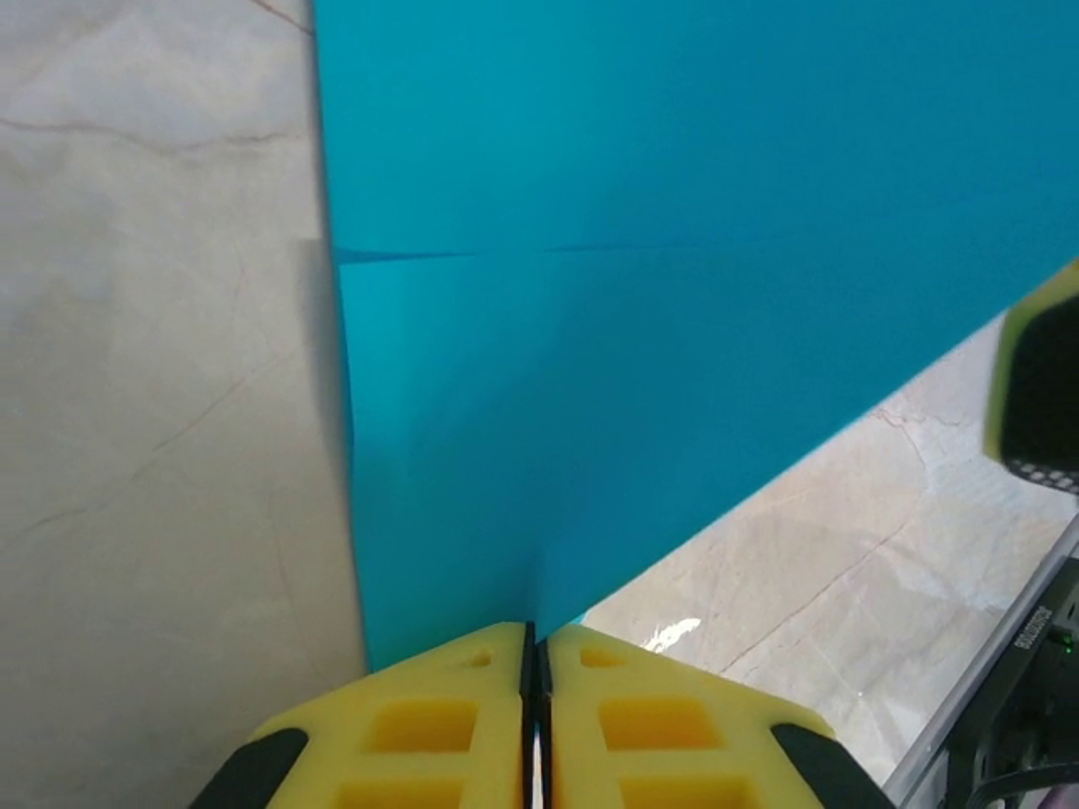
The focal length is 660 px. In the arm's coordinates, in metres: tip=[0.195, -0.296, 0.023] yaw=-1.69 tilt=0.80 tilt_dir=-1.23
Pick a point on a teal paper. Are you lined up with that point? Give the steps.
Teal paper: pixel (649, 240)
Spot straight below the gripper: (501, 638)
Error right in the image ≈ 0.029 m
Error up in the image ≈ 0.060 m
Image right, in the arm's axes = (cos(yaw), sin(yaw)) = (cos(-1.69), sin(-1.69)) = (-0.119, -0.993)
Image up, in the arm's axes = (-sin(yaw), cos(yaw)) = (0.993, -0.119)
Move = error right · image right + error up · image up = 0.029 · (-0.119, -0.993) + 0.060 · (0.993, -0.119) = (0.056, -0.036) m
Goal = tip + move = (0.195, -0.296) + (0.056, -0.036) = (0.251, -0.332) m
Length of the move = √(0.056² + (-0.036)²) = 0.067 m
Lined up (within 0.02 m)? 0.067 ≥ 0.02, so no
